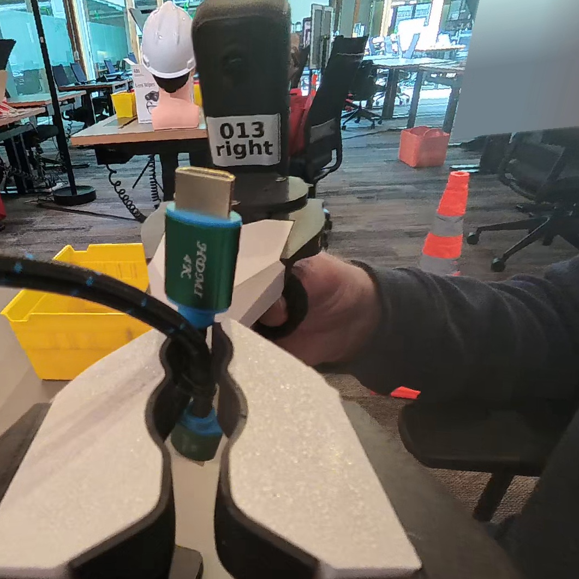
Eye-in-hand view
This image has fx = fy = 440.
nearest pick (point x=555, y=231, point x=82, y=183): Point x=555, y=231.
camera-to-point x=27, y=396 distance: 464mm.
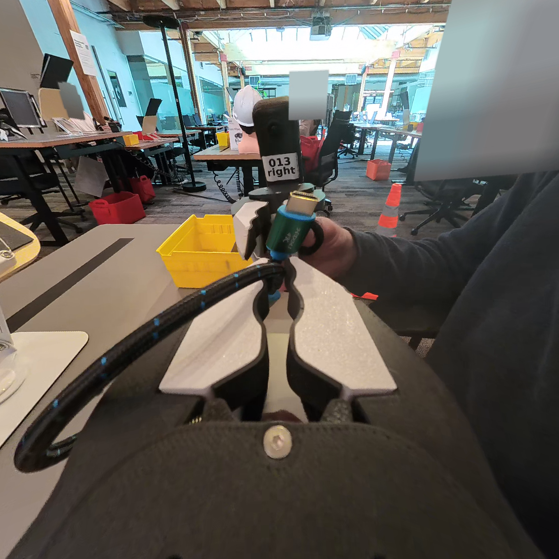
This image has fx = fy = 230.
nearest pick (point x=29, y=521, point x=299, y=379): Point x=299, y=379.
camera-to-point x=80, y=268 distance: 624mm.
